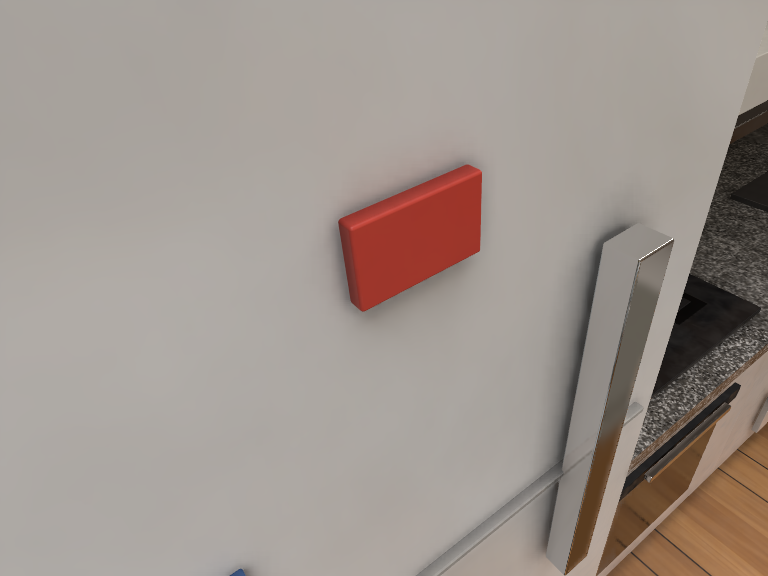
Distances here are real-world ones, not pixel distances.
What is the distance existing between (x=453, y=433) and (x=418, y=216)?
0.20 m

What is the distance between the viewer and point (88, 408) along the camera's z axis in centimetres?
22.5

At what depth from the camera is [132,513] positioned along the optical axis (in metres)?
0.27

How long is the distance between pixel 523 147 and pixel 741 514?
2.20m

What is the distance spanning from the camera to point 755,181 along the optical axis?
1945 millimetres

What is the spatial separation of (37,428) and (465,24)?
0.24 metres

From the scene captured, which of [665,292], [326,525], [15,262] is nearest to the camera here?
[15,262]

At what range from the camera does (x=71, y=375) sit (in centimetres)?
21.4

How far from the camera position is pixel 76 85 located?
17.1 cm

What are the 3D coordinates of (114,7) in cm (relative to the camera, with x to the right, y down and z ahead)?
(-8.0, -8.4, 16.7)

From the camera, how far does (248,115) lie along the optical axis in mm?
207

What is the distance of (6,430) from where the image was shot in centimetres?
21.0

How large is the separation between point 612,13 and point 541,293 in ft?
0.58

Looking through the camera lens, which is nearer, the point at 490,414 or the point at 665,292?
the point at 490,414

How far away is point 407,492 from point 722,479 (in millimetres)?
2135

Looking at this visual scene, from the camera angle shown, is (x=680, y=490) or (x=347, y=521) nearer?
(x=347, y=521)

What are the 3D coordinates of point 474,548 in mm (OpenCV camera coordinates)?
(88, 252, 544)

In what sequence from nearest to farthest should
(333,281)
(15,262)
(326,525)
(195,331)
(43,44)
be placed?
(43,44) → (15,262) → (195,331) → (333,281) → (326,525)

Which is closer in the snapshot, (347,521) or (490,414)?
(347,521)

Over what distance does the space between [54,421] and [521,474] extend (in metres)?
0.42

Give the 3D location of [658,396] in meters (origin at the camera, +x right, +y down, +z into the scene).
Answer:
(0.627, 0.248, 1.281)

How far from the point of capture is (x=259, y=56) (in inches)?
7.86

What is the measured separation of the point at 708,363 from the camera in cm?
134.6
